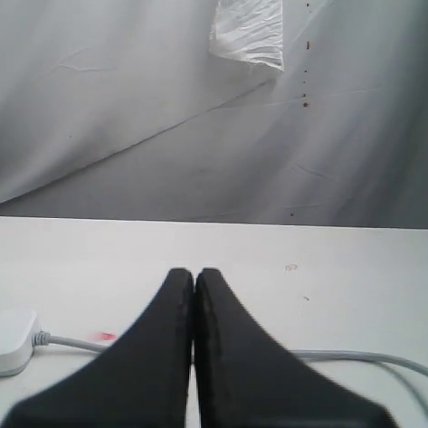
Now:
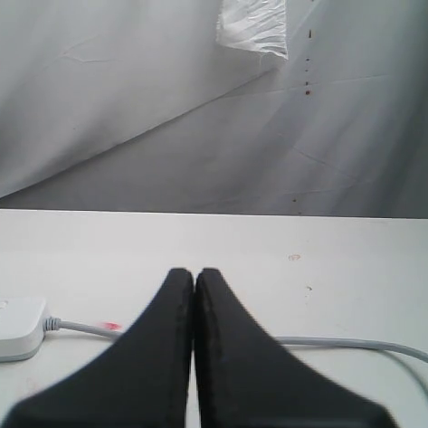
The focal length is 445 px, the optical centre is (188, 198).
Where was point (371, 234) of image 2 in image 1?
[368, 246]
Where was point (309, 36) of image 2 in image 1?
[307, 48]
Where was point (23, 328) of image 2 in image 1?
[12, 343]
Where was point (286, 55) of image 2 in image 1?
[281, 66]
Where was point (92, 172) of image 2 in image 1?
[88, 181]
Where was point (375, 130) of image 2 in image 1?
[371, 141]
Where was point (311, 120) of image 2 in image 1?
[308, 131]
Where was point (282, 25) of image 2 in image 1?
[277, 36]
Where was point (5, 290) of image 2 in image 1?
out of view
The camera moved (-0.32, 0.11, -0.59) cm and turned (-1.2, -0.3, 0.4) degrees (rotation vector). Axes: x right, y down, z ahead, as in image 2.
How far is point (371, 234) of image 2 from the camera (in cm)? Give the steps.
Same point in image 1: (368, 246)
Lens distortion: small
Without the rotation = (368, 246) rotated by (1.2, 0.3, -0.4) degrees = (371, 235)
Shift in y = 235 - 234 = 1 px, too small to triangulate
Estimated depth ~ 64.1 cm
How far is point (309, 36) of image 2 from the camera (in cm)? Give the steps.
Same point in image 1: (307, 48)
Lens distortion: small
Without the rotation = (307, 48) rotated by (1.2, 0.3, -0.4) degrees = (309, 36)
Shift in x = 309 - 309 = 0 px, too small to triangulate
Estimated depth ~ 93.8 cm
